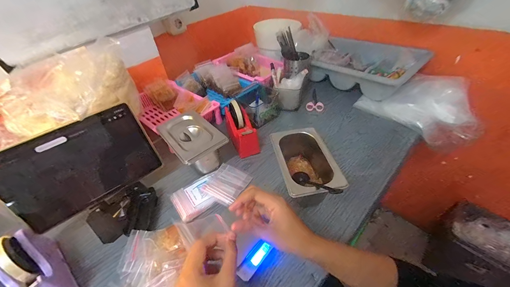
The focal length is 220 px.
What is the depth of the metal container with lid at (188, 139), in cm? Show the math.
Endpoints: (162, 123), (218, 168)
Actual span ≈ 18.4 cm
Apparent span = √((218 − 162)² + (168 − 123)²) = 72 px
Distance = focal length × actual span ÷ apparent span = 220 × 18.4 ÷ 72 = 56.2 cm
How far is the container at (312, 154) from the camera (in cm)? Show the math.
Endpoints: (298, 128), (319, 193)
Actual span ≈ 15.3 cm
Apparent span = √((319 − 298)² + (193 − 128)²) = 68 px
Distance = focal length × actual span ÷ apparent span = 220 × 15.3 ÷ 68 = 49.5 cm
